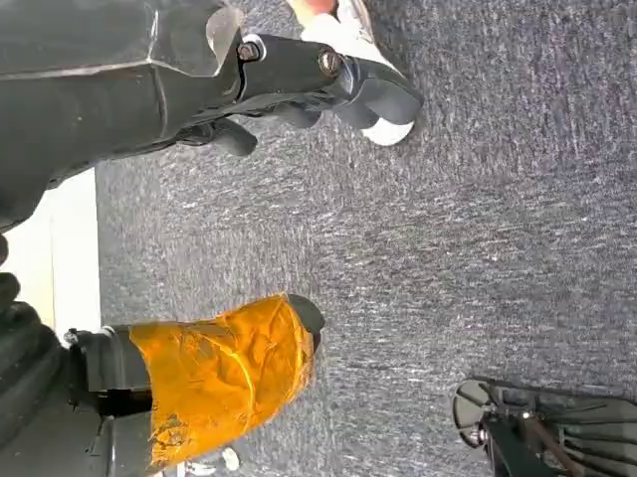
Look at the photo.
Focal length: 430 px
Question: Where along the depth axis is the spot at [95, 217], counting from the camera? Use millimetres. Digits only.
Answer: 1366

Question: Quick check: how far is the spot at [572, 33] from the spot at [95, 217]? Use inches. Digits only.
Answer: 53.2

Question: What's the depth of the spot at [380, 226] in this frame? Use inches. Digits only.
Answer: 26.2

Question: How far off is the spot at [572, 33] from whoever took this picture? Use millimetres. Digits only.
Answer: 504

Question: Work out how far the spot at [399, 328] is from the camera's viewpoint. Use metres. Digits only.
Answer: 0.646

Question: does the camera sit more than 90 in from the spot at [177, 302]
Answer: No

